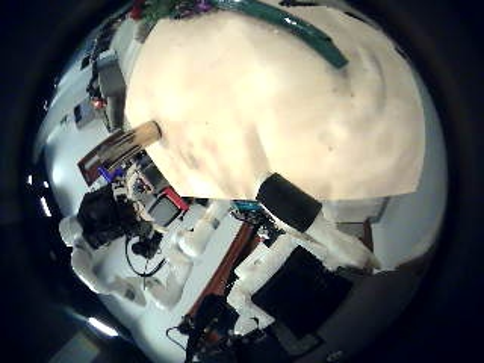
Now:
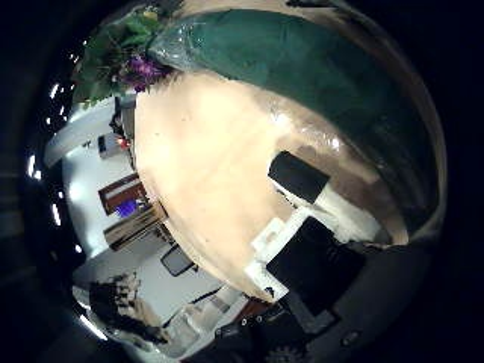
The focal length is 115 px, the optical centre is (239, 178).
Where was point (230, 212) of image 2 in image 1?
[235, 73]
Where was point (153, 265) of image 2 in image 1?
hidden
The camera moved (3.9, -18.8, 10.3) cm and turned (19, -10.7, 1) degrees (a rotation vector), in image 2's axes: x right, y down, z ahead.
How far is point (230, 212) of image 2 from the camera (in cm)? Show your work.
Match in image 1: (235, 73)
Lens distortion: too large to triangulate
Depth ~ 14.1 cm
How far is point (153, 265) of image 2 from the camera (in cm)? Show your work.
Match in image 1: hidden, so can't triangulate
Depth ~ 151.0 cm
